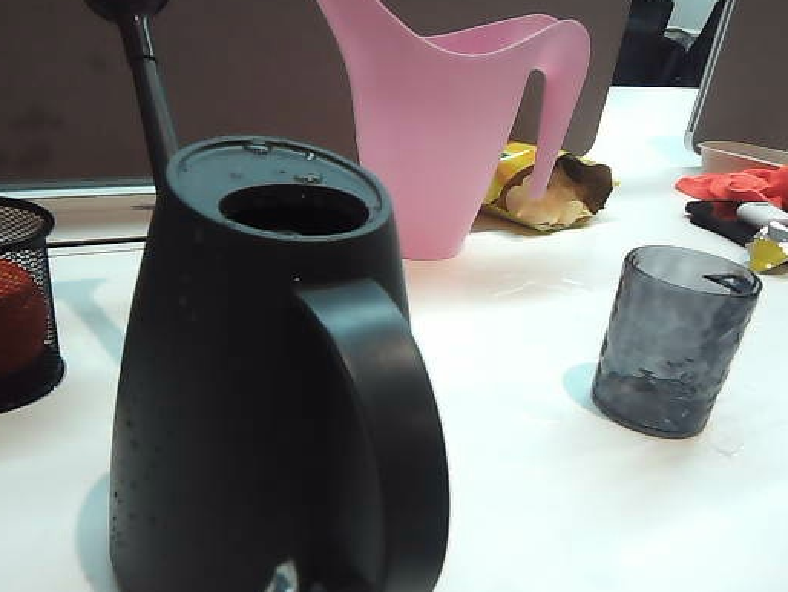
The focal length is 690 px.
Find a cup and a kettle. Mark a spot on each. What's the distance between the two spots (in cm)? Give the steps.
Cup: pixel (682, 305), depth ≈ 39.1 cm
Kettle: pixel (278, 436), depth ≈ 22.4 cm
Gap across the image ≈ 21.2 cm
Depth gap = 39.1 - 22.4 = 16.7 cm
Straight-line distance = √(gap across the image² + depth gap²) = √(21.2² + 16.7²) = 27.0 cm
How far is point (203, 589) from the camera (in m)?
0.250
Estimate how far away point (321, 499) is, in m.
0.232
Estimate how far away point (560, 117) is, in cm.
64.6
